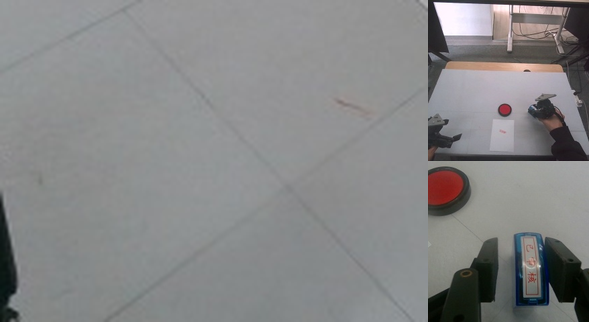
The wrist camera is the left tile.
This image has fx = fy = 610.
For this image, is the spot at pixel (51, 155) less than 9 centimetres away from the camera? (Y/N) N
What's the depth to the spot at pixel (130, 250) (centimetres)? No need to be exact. About 18 centimetres
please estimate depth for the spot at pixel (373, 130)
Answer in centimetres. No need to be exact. About 21 centimetres
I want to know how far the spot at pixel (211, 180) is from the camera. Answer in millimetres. About 198 millimetres
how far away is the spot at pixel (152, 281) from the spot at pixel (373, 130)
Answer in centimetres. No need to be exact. About 9 centimetres
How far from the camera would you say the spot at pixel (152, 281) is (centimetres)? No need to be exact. About 18 centimetres
